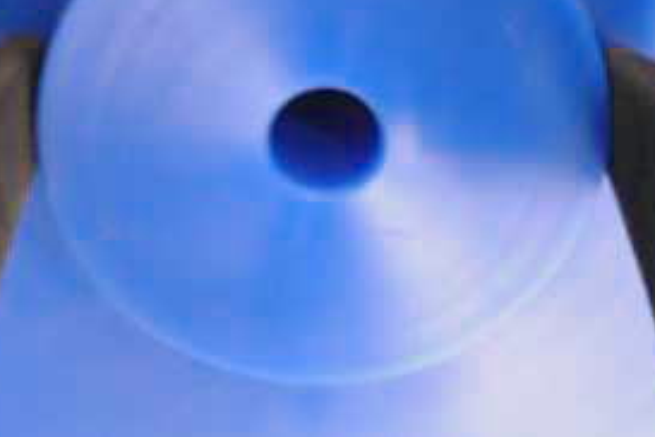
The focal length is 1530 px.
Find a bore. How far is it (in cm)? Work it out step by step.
Position in the image: (329, 135)
Edges: (269, 139), (382, 139)
Size in the image = 382 - 269 = 113 px
True size ≈ 1.3 cm
Distance from the camera = focal length × true size / size in the image = 1530 × 1.3 / 113 = 17.6 cm
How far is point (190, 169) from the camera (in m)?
0.165
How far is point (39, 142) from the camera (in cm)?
16.3
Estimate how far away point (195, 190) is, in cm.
16.6
